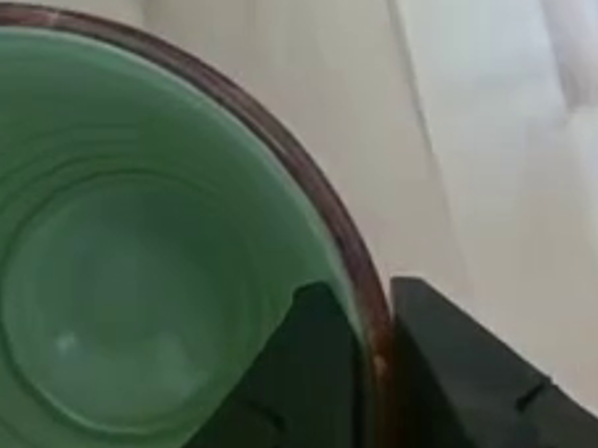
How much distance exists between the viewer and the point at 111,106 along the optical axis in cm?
11.8

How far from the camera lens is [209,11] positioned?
279 millimetres

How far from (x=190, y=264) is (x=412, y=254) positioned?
0.429ft

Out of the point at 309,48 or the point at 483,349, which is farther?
the point at 309,48

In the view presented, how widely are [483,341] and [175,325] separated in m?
0.088

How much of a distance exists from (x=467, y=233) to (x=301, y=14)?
89mm

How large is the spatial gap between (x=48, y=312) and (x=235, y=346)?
3.6 cm

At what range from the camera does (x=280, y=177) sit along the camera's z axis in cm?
9.5

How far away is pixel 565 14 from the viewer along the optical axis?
270 millimetres

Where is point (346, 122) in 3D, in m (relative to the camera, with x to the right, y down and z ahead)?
(0.015, -0.033, 0.278)

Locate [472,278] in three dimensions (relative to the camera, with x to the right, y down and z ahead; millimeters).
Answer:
(55, 17, 278)

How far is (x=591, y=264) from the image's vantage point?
0.275 meters

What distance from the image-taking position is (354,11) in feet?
0.903

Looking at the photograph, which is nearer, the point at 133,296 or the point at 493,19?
the point at 133,296

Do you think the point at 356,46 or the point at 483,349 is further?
the point at 356,46

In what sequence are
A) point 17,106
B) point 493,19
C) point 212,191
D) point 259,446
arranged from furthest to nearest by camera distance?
point 493,19, point 212,191, point 17,106, point 259,446

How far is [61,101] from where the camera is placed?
0.381 feet

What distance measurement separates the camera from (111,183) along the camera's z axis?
15.4 cm

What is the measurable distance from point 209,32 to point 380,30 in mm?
56

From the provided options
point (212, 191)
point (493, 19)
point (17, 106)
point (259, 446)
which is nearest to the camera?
point (259, 446)

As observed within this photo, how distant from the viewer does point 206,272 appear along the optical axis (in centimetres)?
16.1

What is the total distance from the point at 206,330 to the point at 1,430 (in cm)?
4.1

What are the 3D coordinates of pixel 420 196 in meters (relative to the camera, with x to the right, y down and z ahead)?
(0.039, -0.009, 0.278)
